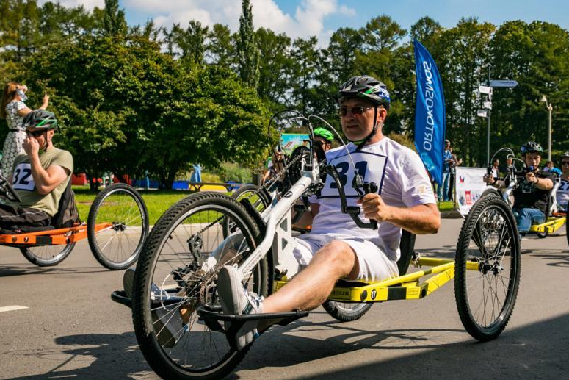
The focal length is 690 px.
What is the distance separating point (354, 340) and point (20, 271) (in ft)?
14.6

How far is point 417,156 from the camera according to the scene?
428 cm

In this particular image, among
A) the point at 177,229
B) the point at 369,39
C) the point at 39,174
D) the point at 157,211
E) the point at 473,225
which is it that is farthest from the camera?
the point at 369,39

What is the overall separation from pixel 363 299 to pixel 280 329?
130 cm

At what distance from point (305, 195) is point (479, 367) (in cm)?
145

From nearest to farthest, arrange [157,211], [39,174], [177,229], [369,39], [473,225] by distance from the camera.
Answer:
[177,229], [473,225], [39,174], [157,211], [369,39]

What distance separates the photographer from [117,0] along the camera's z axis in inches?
2117

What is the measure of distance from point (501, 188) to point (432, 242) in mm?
1448

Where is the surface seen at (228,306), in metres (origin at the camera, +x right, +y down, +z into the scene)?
(-0.25, 0.52, 3.17)

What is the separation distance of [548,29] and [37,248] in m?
58.6

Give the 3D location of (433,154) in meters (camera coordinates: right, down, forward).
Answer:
(3.16, -0.74, 14.37)

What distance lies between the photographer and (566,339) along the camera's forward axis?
15.4 feet

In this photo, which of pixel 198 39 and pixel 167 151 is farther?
pixel 198 39

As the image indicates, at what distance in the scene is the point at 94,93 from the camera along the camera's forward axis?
95.8ft

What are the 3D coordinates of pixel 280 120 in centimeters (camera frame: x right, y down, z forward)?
(-2, -42, 420)

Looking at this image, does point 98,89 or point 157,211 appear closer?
point 157,211

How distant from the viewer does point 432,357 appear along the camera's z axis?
421 centimetres

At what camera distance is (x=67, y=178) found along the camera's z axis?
7.22 m

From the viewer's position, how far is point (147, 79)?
102 feet

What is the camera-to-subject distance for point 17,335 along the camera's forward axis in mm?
4666

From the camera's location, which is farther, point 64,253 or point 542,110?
point 542,110

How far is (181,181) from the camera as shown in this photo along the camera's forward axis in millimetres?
36555

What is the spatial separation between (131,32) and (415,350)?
54167 mm
